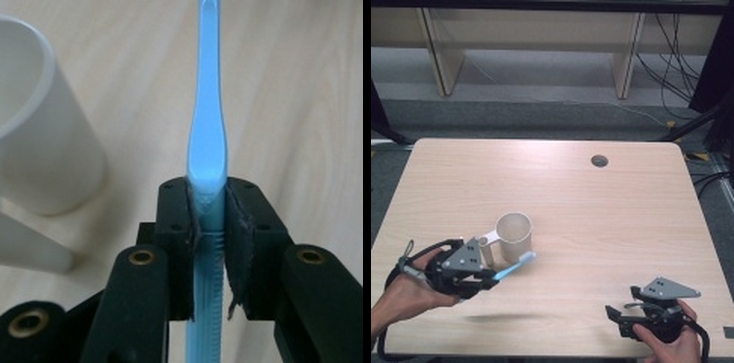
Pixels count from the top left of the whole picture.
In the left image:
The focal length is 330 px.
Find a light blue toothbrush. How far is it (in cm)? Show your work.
Position in the image: (206, 144)
Edge pixels: (187, 180), (225, 182)
Apparent span = √((225 - 187)² + (182 - 180)²) = 38 px
True span ≈ 1.1 cm
Distance from the camera = focal length × true span / apparent span = 330 × 1.1 / 38 = 9.6 cm
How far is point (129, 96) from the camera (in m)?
0.253
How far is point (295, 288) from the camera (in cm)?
6.3
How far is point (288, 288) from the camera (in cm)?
6.5
